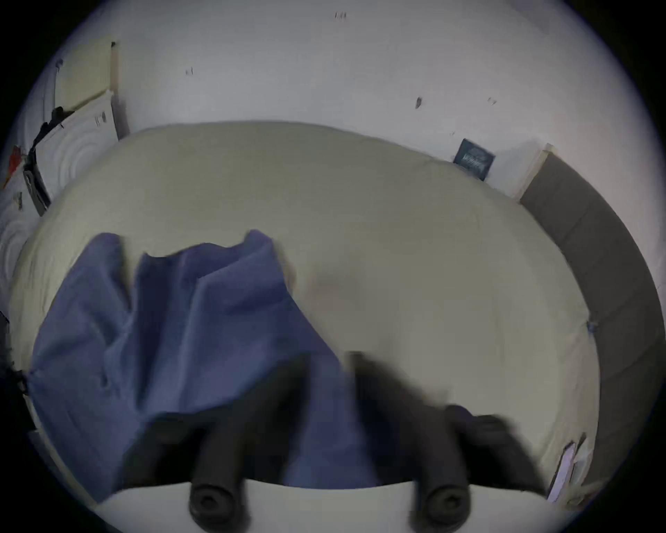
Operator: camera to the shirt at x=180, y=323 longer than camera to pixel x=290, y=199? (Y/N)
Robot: N
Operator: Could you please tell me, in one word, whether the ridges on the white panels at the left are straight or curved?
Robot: Curved
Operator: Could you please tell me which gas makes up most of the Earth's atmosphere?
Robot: Nitrogen gas
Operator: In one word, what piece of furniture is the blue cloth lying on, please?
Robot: Bed
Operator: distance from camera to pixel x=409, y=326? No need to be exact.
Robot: 17 cm
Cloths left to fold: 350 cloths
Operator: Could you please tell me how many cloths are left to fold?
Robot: There are 350 cloths left to fold.
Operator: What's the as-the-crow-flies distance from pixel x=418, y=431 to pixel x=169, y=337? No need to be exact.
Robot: 18 cm
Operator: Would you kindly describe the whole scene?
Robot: A crumpled blue cloth lies on a wide surface covered with a pale, cream-coloured sheet, with dark gripper fingers reaching in from the bottom. A white wall with a few small marks is behind it, and a grey padded panel stands on the right. Some white panels and other items are at the left edge.
